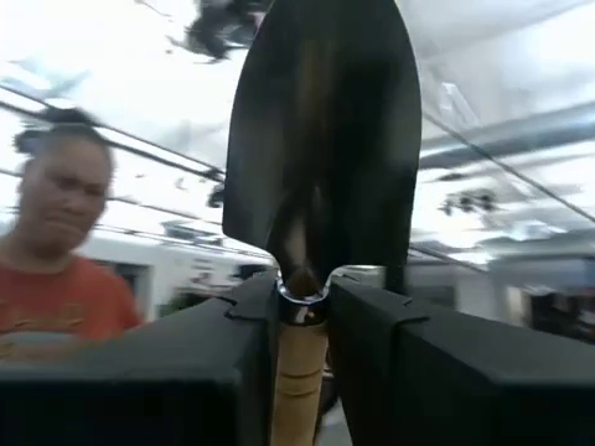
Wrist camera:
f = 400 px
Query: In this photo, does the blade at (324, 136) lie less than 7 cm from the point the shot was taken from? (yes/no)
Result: no
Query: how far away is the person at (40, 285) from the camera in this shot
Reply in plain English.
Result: 73.4 cm.
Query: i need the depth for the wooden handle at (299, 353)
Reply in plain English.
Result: Maybe 10.1 cm.
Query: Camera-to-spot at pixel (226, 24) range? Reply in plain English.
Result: Approximately 249.6 cm.
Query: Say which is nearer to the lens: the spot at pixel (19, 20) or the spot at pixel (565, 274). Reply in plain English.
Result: It's the spot at pixel (19, 20).
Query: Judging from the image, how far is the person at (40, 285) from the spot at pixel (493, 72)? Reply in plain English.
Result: It comes to 362.6 cm.
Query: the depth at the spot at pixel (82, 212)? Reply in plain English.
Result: 76.6 cm from the camera.
